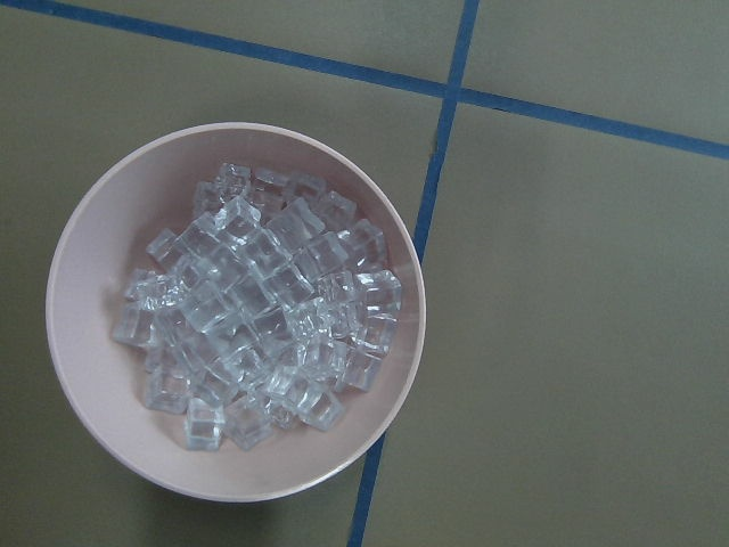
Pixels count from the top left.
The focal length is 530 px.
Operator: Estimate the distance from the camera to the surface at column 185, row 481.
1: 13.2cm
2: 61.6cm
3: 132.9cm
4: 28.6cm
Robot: 4: 28.6cm
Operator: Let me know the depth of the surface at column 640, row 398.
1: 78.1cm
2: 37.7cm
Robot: 2: 37.7cm
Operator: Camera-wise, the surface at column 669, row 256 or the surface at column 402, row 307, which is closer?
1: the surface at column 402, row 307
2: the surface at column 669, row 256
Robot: 1: the surface at column 402, row 307
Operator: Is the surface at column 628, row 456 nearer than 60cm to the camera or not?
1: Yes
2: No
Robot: 1: Yes
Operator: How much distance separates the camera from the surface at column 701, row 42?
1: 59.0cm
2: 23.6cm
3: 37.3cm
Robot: 3: 37.3cm
